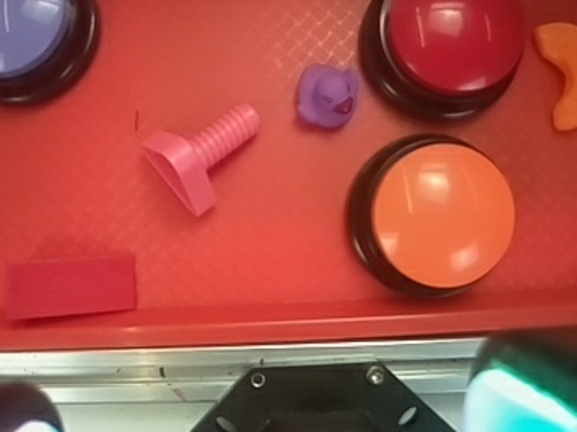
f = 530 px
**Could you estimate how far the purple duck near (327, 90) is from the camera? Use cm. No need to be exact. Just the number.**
28

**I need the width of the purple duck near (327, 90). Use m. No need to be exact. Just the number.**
0.03

